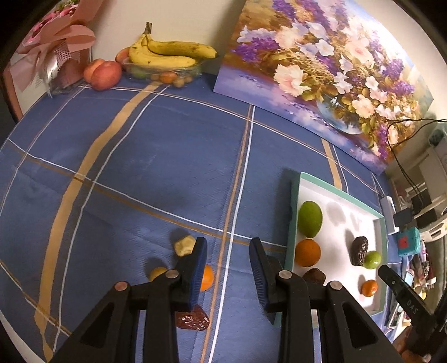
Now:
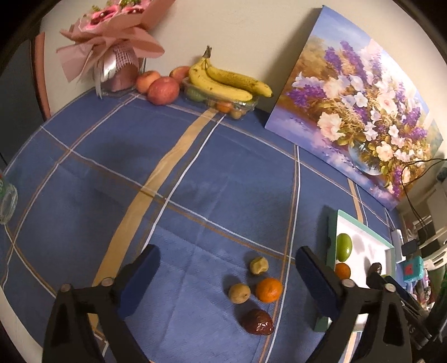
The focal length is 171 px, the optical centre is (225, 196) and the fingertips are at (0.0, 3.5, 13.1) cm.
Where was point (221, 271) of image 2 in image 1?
[144, 253]
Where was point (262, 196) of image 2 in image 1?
[198, 164]
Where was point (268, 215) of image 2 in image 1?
[204, 185]
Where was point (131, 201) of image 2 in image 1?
[66, 188]
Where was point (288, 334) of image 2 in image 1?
[236, 328]
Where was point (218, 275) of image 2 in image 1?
[140, 257]
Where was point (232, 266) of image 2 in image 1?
[155, 247]
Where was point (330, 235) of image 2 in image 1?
[292, 204]
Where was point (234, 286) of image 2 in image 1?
[155, 270]
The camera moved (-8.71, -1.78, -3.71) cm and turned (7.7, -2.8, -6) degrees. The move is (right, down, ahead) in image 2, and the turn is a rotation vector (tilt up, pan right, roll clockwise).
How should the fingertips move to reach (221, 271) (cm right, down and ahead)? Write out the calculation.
In image 1: (144, 253)
Lens distortion: too large to triangulate
Depth by eye ~ 20.3 cm
Right of the camera ~ -0.5 cm
Down from the camera ~ 9.6 cm
Offset = (right, down, depth) - fingertips = (-0.5, 9.6, 20.3) - (0.0, 3.5, 13.1) = (-0.5, 6.1, 7.2) cm
Is that point where the fingertips would close? no
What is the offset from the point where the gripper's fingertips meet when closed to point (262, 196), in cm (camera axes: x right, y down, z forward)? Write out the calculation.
In image 1: (198, 164)
Lens distortion: small
With the camera's turn undone = (198, 164) rotated by (-7.7, 2.8, 6) degrees = (209, 185)
Parallax in x = 209 - 262 = -53 px
Pixels from centre = 209 - 225 = -16 px
Depth = (focal length * move right - pixels from centre * move ahead) / parallax = (171 * (-8.71) - (-16) * (-3.71)) / (-53) = (-1489.41 - 59.36) / (-53) = -1548.77 / (-53) = 29.2 cm
Right of the camera ~ 6.3 cm
Down from the camera ~ 0.2 cm
Offset = (right, down, depth) - fingertips = (6.3, 0.2, 29.2) - (0.0, 3.5, 13.1) = (6.3, -3.3, 16.1) cm
Is that point where the fingertips would close? no
